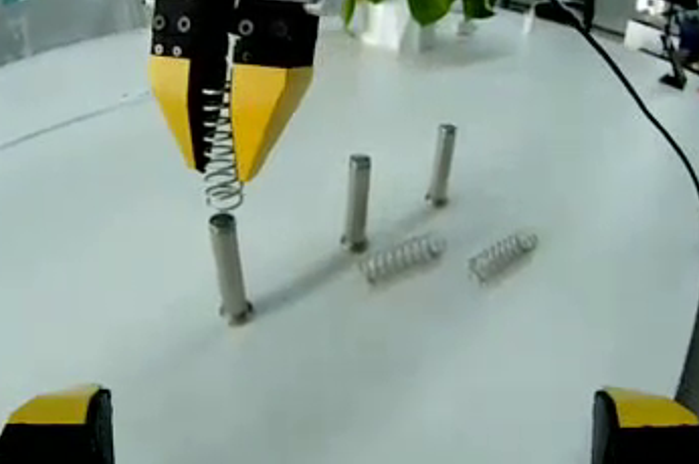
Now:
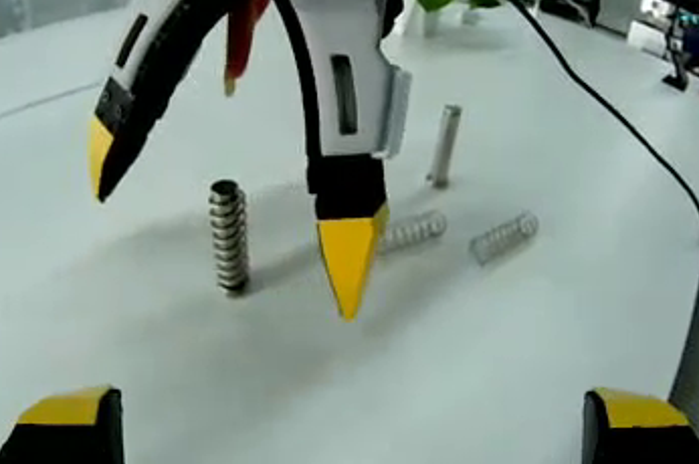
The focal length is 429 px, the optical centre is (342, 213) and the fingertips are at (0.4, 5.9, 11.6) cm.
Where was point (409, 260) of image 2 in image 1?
[410, 282]
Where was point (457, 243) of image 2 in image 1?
[457, 262]
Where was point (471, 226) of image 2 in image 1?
[471, 245]
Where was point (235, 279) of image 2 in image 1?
[237, 306]
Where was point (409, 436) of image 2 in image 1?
[415, 452]
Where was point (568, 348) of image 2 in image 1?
[572, 357]
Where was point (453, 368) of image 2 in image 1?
[457, 385]
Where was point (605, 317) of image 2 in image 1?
[607, 327]
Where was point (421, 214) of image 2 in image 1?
[420, 235]
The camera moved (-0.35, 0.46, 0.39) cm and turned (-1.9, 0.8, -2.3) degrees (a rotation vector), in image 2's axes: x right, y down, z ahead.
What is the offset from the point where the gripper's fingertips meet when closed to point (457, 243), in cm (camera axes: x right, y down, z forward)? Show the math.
Match in image 1: (457, 262)
Lens distortion: small
With the camera's turn undone = (457, 262) rotated by (1.9, -0.8, 2.3) degrees = (448, 252)
Disparity in x = 448 − 457 = -9 px, too small to triangulate
Depth ≈ 24.5 cm
Right of the camera ≈ 6.8 cm
Down from the camera ≈ 1.7 cm
From the fingertips = (right, down, depth) − fingertips = (6.8, 1.7, 24.5) − (0.4, 5.9, 11.6) = (6.4, -4.2, 12.9) cm
Between the fingers? no
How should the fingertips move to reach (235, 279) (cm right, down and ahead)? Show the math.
Match in image 1: (237, 306)
Lens distortion: small
With the camera's turn undone = (237, 306) rotated by (1.9, -0.8, 2.3) degrees = (228, 287)
Disparity in y = 287 − 279 = 8 px, too small to triangulate
Depth ≈ 19.2 cm
Right of the camera ≈ -4.9 cm
Down from the camera ≈ 3.1 cm
From the fingertips = (right, down, depth) − fingertips = (-4.9, 3.1, 19.2) − (0.4, 5.9, 11.6) = (-5.3, -2.8, 7.6) cm
Between the fingers? no
